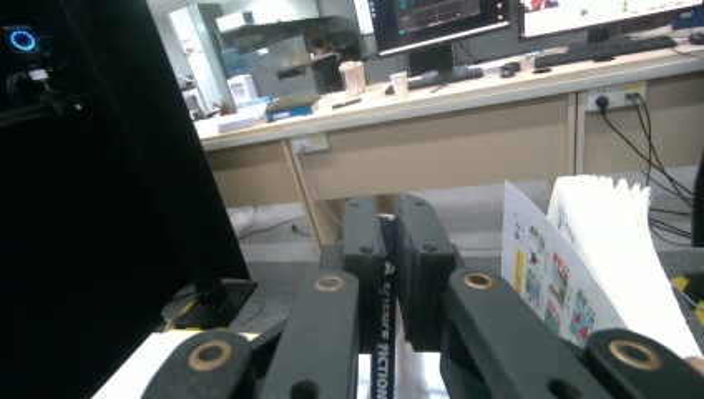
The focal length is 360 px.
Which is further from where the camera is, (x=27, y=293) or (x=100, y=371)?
(x=100, y=371)

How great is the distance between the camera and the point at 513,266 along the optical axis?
288 millimetres

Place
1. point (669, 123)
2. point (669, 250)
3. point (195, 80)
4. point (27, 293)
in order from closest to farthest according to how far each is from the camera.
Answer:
point (27, 293)
point (669, 123)
point (669, 250)
point (195, 80)

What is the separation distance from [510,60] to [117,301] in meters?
1.939

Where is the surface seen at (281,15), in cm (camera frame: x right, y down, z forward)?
(-79.8, -208.9, 406.8)

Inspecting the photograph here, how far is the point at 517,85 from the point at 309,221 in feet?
3.603

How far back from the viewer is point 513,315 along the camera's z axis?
6.1 centimetres

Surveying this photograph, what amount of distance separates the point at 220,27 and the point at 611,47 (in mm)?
4176

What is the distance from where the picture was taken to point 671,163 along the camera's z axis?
4.230ft

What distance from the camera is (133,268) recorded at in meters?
1.474

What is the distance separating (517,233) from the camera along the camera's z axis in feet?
0.888

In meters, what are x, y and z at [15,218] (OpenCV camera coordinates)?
(-1.021, 0.055, 1.089)

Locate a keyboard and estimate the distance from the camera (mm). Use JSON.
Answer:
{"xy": [598, 50], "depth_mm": 1347}

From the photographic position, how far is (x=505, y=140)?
1.400 m

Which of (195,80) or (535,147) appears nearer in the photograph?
(535,147)

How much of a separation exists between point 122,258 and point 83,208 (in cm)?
24.7

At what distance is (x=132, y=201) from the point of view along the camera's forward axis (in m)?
1.472

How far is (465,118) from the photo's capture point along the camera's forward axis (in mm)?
1394

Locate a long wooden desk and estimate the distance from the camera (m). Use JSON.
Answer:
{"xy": [465, 107], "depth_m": 1.358}
